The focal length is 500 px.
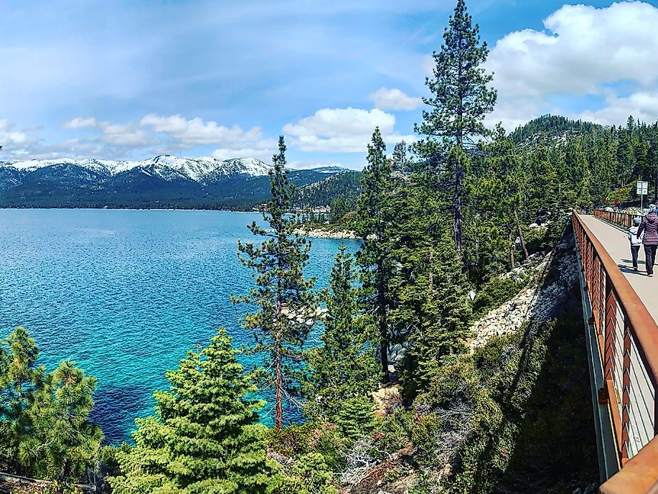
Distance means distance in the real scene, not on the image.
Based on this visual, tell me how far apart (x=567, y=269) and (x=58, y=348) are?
3201 centimetres

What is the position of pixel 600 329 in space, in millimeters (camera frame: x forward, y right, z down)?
(6429, 3377, 1020)

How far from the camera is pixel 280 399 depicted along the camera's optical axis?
2508 centimetres

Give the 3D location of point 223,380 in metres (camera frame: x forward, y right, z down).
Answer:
(10.69, -2.27, 2.85)

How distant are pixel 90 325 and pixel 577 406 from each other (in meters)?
37.9

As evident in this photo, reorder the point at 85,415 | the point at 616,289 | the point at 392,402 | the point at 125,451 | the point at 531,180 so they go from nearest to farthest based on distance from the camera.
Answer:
1. the point at 616,289
2. the point at 125,451
3. the point at 85,415
4. the point at 392,402
5. the point at 531,180

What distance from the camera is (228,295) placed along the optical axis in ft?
166

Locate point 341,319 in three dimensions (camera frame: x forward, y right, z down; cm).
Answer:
(2677, 66, 386)

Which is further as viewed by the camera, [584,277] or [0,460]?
[0,460]

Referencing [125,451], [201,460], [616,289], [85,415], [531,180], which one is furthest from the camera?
[531,180]

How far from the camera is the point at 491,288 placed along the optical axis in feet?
106

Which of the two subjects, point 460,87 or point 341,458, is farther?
point 460,87

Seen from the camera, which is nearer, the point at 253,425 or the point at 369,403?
the point at 253,425

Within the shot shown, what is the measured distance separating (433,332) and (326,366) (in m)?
5.78

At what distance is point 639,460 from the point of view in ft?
4.71

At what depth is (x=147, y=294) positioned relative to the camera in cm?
5229

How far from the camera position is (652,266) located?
1245cm

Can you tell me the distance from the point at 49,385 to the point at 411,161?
22.1 m

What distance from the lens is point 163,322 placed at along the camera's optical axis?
41639 mm

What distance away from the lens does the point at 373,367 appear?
26136 millimetres

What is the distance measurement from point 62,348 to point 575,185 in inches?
2682

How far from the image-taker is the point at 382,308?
30814mm

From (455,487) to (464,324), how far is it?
1225cm
